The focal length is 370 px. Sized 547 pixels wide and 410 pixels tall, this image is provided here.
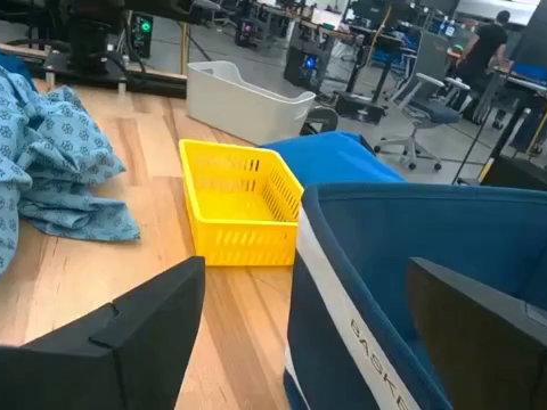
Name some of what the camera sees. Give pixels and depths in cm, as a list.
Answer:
- navy bin [463, 246]: 27.5 cm

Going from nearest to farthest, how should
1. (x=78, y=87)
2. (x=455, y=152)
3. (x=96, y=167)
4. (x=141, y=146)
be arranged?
(x=96, y=167), (x=141, y=146), (x=78, y=87), (x=455, y=152)

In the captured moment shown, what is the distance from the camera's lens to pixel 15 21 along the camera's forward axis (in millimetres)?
821

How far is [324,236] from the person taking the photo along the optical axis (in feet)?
0.490

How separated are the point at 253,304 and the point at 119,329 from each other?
9.43 inches

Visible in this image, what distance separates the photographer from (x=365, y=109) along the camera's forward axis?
429.6 cm

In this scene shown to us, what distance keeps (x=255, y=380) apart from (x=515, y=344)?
20.1 centimetres

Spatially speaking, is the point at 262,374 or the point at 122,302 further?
the point at 262,374

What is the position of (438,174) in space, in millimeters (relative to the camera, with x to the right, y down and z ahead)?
(1553, -284, 3446)

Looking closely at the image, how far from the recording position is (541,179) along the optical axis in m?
1.991

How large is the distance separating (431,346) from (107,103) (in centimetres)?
60.1

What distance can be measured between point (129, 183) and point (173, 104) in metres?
0.301

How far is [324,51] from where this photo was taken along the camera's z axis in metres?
4.699

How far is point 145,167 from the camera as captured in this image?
0.434 m

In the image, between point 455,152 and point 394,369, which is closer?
point 394,369

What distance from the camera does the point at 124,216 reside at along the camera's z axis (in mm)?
319

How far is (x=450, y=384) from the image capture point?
3.35 inches

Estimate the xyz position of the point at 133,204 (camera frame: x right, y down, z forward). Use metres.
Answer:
(-0.138, 0.000, 0.366)
